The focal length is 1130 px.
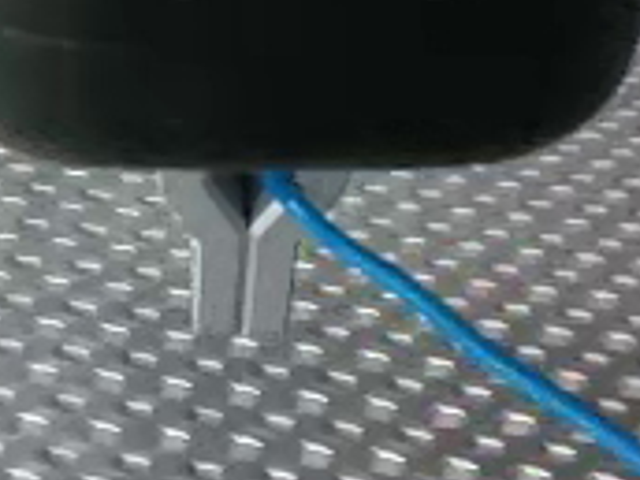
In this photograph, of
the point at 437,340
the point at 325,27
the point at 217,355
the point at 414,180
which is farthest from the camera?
the point at 414,180

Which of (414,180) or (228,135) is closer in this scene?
(228,135)

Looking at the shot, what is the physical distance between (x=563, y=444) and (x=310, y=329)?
0.08m

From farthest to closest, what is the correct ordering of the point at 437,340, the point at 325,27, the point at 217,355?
the point at 437,340 → the point at 217,355 → the point at 325,27

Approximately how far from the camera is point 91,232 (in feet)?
1.25

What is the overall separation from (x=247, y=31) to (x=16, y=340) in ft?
0.85

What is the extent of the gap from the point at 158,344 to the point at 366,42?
0.845ft

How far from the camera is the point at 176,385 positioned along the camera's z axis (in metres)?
0.33

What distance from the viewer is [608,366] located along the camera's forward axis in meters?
0.37

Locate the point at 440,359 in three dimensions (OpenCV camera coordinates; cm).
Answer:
(3.7, 3.7, 36.1)

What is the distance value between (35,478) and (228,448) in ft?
0.18

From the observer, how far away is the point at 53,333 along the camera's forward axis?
0.34 meters

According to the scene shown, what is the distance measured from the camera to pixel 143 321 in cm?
35.4

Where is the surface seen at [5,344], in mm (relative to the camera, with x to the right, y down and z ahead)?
(-95, 32, 334)

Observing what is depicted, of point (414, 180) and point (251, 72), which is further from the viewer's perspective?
point (414, 180)

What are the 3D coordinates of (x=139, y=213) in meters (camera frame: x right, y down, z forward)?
(-0.063, -0.009, 0.392)

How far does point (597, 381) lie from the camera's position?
1.194 ft

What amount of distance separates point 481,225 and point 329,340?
0.280 ft

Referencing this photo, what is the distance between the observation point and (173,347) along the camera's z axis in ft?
1.14

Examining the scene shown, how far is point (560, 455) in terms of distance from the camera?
1.120ft

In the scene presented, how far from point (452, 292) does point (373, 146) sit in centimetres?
28.6

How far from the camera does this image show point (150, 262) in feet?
1.22
